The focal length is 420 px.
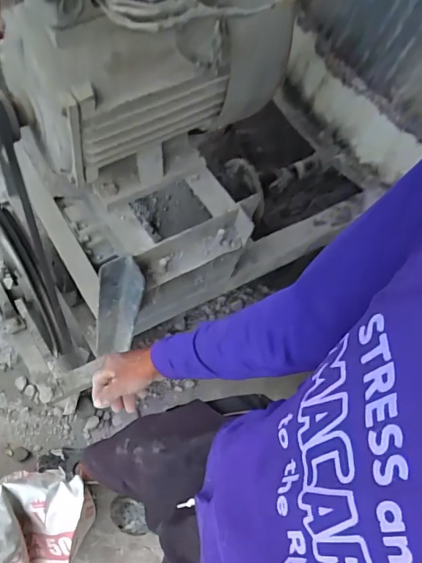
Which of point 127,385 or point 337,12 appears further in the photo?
point 337,12

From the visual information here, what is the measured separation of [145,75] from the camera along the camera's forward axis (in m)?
0.748

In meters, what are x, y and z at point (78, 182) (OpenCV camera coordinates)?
(-0.230, -0.158, 0.749)

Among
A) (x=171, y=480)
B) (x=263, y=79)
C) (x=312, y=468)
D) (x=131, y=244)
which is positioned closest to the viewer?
(x=312, y=468)

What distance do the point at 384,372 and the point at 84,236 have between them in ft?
2.945

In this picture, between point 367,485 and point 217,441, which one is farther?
point 217,441

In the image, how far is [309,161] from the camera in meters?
1.549

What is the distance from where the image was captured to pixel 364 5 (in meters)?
1.106

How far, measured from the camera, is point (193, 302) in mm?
986

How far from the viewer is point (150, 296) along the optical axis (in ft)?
2.907

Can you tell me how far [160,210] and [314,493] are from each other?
42.29 inches

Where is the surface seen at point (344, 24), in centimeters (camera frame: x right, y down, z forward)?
(26.0, -51.0, 116.2)

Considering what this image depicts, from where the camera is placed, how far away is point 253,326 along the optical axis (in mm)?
479

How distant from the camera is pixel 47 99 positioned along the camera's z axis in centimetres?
66.9

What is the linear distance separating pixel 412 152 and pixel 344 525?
3.430 feet

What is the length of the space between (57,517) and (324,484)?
2.749 feet

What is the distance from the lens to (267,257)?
107.6cm

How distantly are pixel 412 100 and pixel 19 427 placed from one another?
1.296 m

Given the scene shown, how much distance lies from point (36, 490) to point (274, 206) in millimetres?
1416

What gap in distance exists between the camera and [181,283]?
2.951 ft

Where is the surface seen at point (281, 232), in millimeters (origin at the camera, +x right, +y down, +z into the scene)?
(154, -93, 1112)

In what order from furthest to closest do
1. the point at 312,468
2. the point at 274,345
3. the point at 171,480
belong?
1. the point at 171,480
2. the point at 274,345
3. the point at 312,468

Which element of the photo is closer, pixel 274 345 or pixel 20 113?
pixel 274 345
